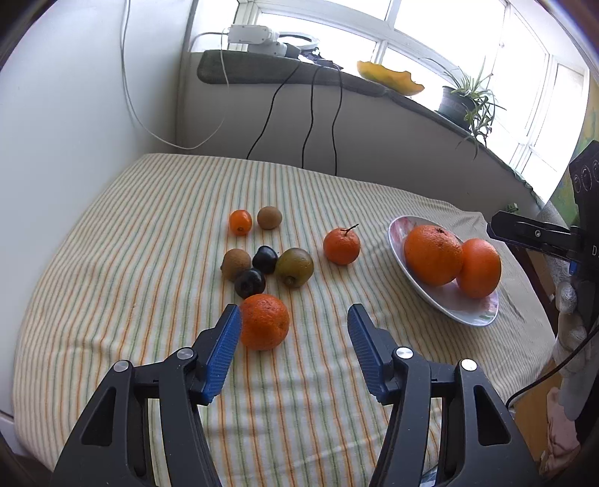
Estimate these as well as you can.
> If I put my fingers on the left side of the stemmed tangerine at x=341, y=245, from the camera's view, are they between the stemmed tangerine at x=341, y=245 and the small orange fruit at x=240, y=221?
yes
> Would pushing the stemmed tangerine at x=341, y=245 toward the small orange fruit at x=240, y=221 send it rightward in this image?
no
